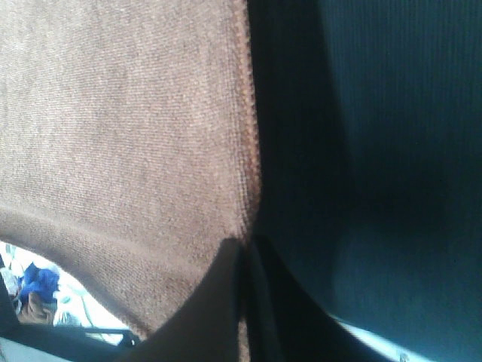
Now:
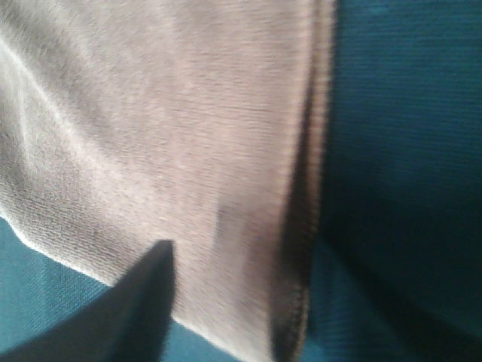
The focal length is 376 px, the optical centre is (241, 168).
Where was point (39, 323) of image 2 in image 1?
out of view
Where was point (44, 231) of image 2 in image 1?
out of view
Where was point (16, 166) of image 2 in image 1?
out of view
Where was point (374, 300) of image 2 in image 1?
on the gripper
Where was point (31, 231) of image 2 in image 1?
out of view
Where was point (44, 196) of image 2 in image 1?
out of view
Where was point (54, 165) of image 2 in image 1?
out of view
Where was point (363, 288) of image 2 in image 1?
on the gripper
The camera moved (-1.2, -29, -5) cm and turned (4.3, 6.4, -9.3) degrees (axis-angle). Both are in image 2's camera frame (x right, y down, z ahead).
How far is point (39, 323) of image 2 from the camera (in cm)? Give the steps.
Match in image 1: out of view, so can't triangulate
Estimated depth: about 22.2 cm
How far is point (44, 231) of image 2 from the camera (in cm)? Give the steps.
Match in image 1: out of view, so can't triangulate
Estimated depth: about 17.8 cm
